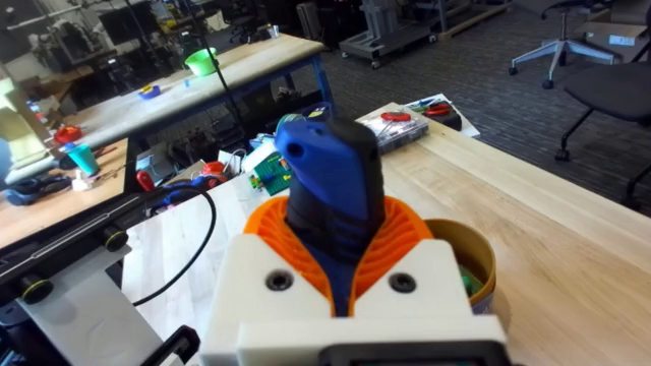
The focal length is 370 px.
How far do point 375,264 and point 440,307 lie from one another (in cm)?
3.3

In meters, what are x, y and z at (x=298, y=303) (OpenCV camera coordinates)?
(-0.012, 0.047, 0.138)

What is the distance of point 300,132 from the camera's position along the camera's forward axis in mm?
164

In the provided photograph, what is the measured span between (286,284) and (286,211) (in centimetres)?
4.1

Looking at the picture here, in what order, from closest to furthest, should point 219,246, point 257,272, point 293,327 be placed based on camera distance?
point 293,327
point 257,272
point 219,246

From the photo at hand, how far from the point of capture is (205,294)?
2.077 ft

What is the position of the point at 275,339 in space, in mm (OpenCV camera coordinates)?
(-17, 50, 115)

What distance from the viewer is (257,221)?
174mm

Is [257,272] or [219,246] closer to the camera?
[257,272]

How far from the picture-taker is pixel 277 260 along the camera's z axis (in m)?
0.154

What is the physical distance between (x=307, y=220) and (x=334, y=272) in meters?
0.029

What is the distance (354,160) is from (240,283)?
2.73 inches

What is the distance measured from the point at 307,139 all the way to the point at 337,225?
4.2 cm

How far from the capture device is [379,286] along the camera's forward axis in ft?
0.481

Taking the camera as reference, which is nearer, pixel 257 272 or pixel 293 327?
pixel 293 327

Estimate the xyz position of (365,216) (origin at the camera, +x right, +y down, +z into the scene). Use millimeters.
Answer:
(17, 18, 172)

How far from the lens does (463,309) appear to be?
0.453 ft

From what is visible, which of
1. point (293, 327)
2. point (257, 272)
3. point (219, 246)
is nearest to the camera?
point (293, 327)

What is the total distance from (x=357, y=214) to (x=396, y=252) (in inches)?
0.96

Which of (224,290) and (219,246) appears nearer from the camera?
(224,290)

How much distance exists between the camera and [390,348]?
11.4 centimetres

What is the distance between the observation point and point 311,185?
0.552 feet

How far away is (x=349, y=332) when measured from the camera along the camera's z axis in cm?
11.9
